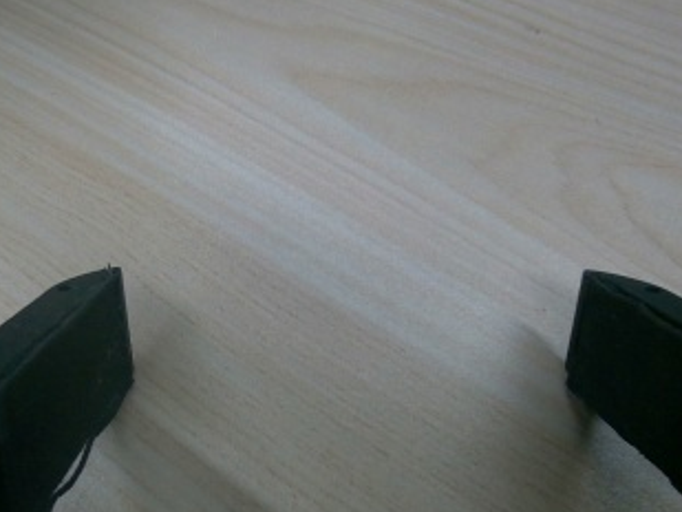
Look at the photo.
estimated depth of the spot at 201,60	14.0cm
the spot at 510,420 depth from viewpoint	9.9cm
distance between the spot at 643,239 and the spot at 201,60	12.8cm
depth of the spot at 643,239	12.1cm
